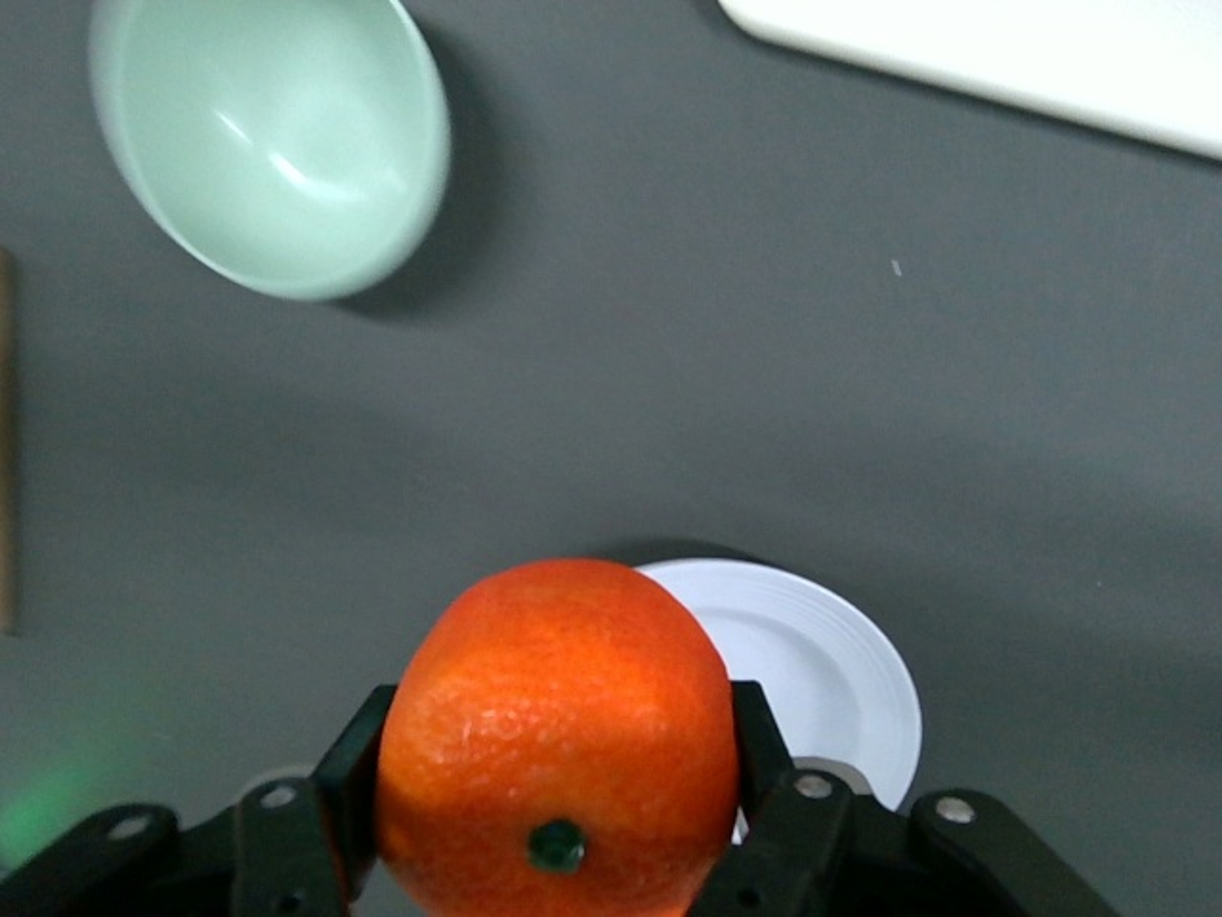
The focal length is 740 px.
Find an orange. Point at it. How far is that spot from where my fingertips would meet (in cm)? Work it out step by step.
Where the fingertips would meet: pixel (570, 746), depth ~ 16.4 cm
Orange: pixel (558, 759), depth ~ 11.4 cm
Ahead = object depth - fingertip depth = 11.4 - 16.4 = -5.0 cm
Right of the fingertips ~ 0.1 cm
Down from the fingertips ~ -1.7 cm
Distance = sqrt(ahead**2 + right**2 + down**2) = sqrt((-5.0)**2 + 0.1**2 + (-1.7)**2) = 5.3 cm
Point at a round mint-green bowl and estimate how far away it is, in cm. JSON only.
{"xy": [277, 128], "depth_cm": 33.3}
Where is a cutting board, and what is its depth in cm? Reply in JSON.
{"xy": [1131, 67], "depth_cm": 29.7}
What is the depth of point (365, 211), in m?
0.336
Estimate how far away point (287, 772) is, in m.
0.475
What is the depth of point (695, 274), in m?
0.346
